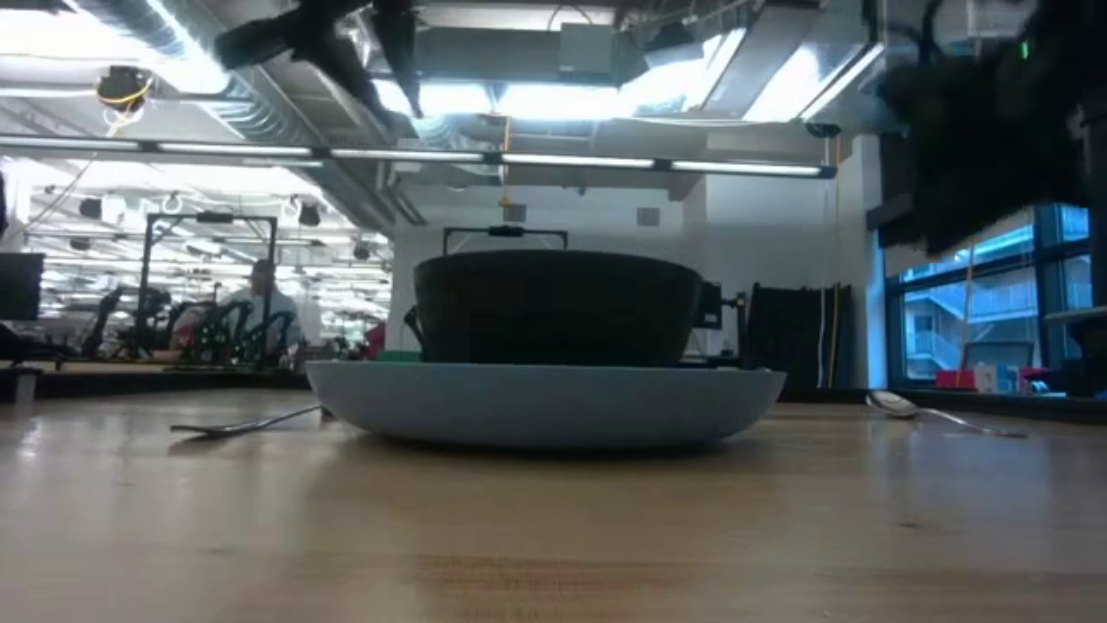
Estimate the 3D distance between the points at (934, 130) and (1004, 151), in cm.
5.8
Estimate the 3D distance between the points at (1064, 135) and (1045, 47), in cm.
5.8
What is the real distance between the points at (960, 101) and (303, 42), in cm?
41.2
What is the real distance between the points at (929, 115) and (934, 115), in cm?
0.3
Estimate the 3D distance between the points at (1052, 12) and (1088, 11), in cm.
1.8
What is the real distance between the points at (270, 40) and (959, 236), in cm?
50.6
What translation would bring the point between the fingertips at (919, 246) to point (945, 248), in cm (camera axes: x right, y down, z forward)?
1.7, 0.2, -0.2
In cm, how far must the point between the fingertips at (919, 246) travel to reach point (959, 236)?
2.5
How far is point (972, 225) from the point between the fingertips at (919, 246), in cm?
3.4
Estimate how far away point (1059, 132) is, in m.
0.36
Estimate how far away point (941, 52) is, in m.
0.41
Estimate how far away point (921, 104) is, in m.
0.42
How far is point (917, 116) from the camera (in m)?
0.44
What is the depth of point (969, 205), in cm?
40.8
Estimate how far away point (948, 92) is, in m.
0.33
